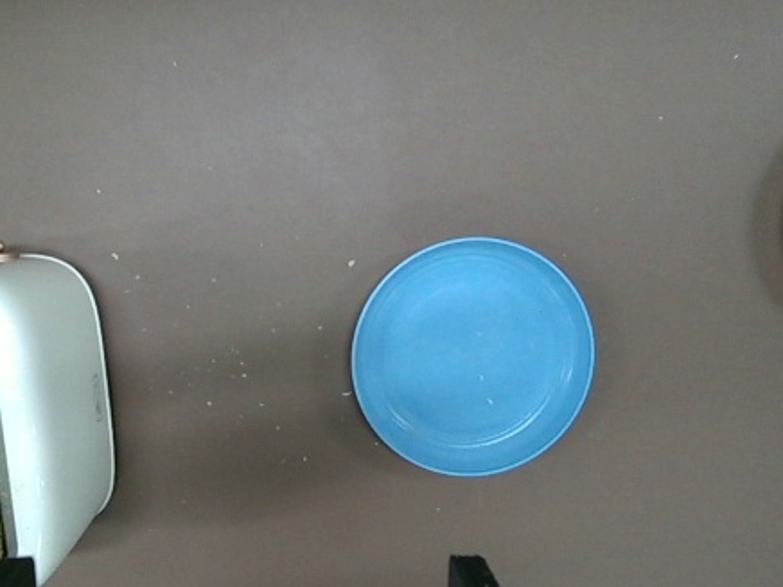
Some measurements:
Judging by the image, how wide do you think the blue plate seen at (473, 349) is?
About 19.7 centimetres
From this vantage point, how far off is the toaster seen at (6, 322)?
About 42.7 centimetres
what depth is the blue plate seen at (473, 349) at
About 58.3 centimetres
